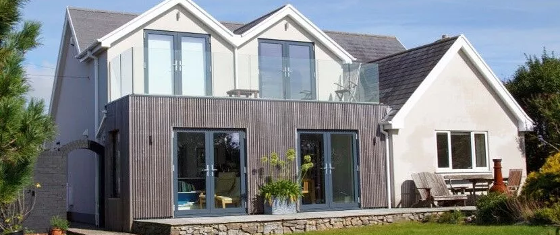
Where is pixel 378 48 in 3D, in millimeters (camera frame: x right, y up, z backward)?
(3836, 2697, -28189)

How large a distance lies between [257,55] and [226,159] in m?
3.18

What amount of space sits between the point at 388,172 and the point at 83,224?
28.2ft

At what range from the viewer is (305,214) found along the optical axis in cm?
1720

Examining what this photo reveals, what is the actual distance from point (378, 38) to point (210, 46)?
34.1 ft

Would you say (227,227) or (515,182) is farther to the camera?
(515,182)

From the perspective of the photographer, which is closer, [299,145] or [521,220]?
[521,220]

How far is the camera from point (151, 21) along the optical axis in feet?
65.0

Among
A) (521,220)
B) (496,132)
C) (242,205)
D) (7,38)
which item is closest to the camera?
(7,38)

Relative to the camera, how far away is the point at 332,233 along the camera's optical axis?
15.1 m

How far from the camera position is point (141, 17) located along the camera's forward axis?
19480mm

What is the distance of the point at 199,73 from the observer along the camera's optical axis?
18.6 metres

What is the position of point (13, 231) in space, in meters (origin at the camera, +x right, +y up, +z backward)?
(-5.99, -2.57, -16.36)

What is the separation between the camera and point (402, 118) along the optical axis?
19982 millimetres

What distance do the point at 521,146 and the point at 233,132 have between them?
9545 millimetres

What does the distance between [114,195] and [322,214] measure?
5.19 metres

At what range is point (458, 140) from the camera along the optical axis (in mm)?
21310

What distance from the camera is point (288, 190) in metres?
18.0

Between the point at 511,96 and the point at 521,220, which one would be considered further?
the point at 511,96

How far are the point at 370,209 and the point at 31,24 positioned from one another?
11.6 m

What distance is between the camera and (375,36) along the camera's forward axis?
95.3ft

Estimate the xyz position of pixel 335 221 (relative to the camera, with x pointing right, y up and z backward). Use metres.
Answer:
(1.29, -2.43, -16.83)

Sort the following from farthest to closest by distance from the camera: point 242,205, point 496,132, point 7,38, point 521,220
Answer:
point 496,132, point 242,205, point 521,220, point 7,38
